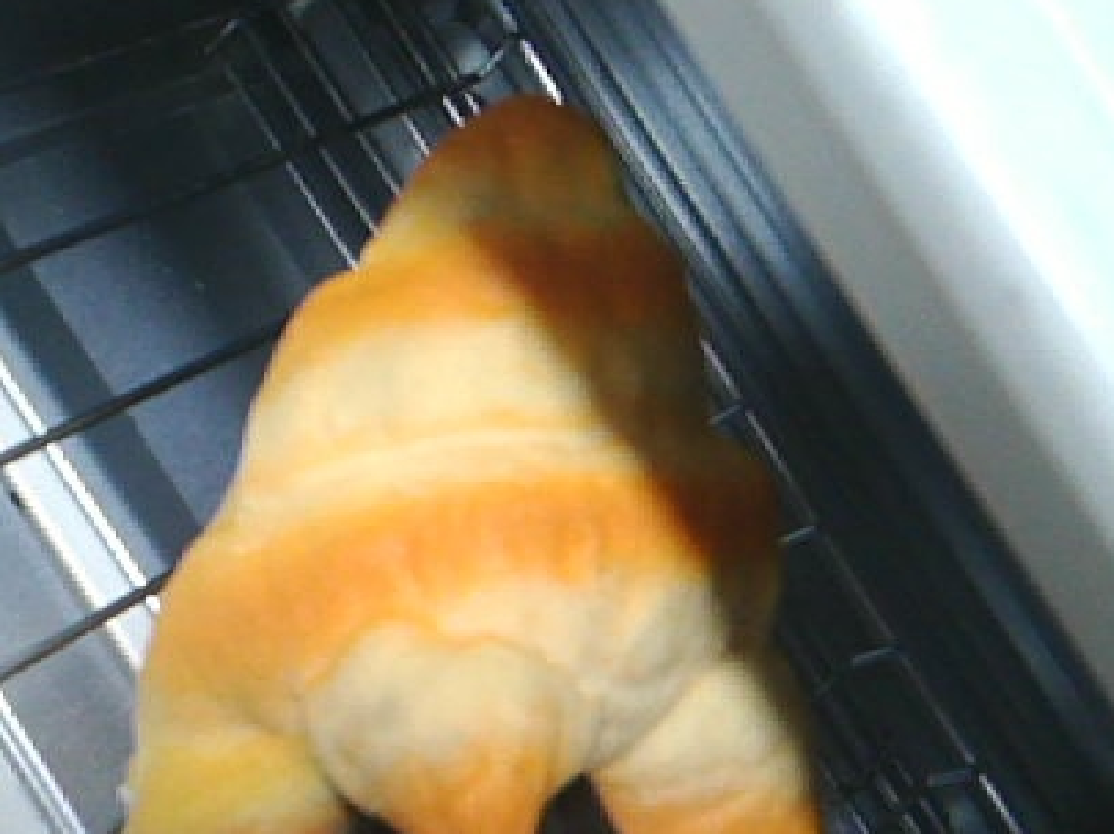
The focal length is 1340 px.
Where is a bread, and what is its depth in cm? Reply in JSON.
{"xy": [477, 582], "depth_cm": 11.3}
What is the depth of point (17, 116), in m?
0.228
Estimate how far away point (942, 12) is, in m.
0.083
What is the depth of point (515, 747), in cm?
10.7
